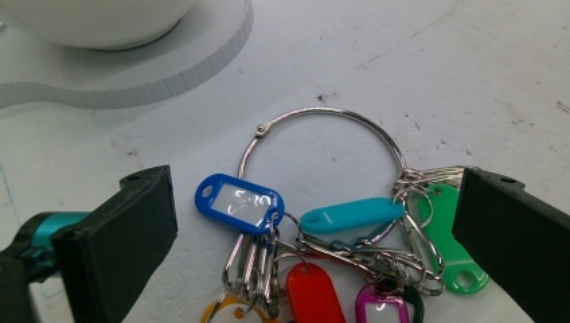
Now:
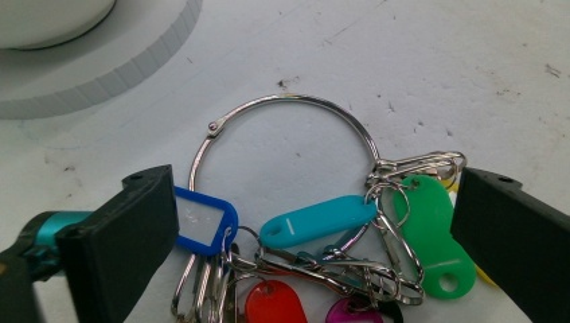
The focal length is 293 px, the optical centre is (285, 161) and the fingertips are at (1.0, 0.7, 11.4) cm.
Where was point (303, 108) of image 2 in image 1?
[339, 120]
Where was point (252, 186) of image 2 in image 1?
[292, 182]
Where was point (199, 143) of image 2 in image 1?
[247, 141]
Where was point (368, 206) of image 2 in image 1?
[396, 206]
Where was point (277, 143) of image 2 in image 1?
[316, 148]
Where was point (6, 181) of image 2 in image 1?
[77, 159]
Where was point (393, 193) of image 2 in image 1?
[417, 198]
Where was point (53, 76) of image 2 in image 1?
[126, 74]
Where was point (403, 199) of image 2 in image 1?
[427, 203]
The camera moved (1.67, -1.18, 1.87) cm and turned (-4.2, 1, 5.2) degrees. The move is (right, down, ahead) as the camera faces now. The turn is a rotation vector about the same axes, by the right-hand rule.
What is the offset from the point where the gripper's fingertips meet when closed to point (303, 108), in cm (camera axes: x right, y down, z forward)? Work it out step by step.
In image 1: (339, 120)
Lens distortion: small
Without the rotation = (339, 120) rotated by (4.2, -1, -5.2) degrees = (329, 93)
Disparity in x = 329 - 303 = 26 px
Pixels from centre = 329 - 285 = 44 px
Depth = (focal length * move right - pixels from centre * move ahead) / disparity = (293 * 1.67 - 44 * 1.87) / 26 = (489.31 - 82.28) / 26 = 407.03 / 26 = 15.7 cm
Right of the camera = (x - centre x) * depth / focal length = (303 - 285) * 15.7 / 293 = 1.0 cm
Down from the camera = (y - centre y) * depth / focal length = (108 - 161) * 15.7 / 293 = -2.8 cm
Offset = (right, down, depth) - fingertips = (1.0, -2.8, 15.7) - (1.0, 0.7, 11.4) = (0.0, -3.5, 4.3) cm
Between the fingers? no
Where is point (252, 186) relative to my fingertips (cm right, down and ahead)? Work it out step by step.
In image 1: (292, 182)
Lens distortion: small
Without the rotation = (292, 182) rotated by (4.2, -1, -5.2) degrees = (288, 160)
Disparity in x = 288 - 252 = 36 px
Pixels from centre = 288 - 285 = 3 px
Depth = (focal length * move right - pixels from centre * move ahead) / disparity = (293 * 1.67 - 3 * 1.87) / 36 = (489.31 - 5.61) / 36 = 483.7 / 36 = 13.4 cm
Right of the camera = (x - centre x) * depth / focal length = (252 - 285) * 13.4 / 293 = -1.5 cm
Down from the camera = (y - centre y) * depth / focal length = (186 - 161) * 13.4 / 293 = 1.1 cm
Offset = (right, down, depth) - fingertips = (-1.5, 1.1, 13.4) - (1.0, 0.7, 11.4) = (-2.5, 0.4, 2.0) cm
Between the fingers? no
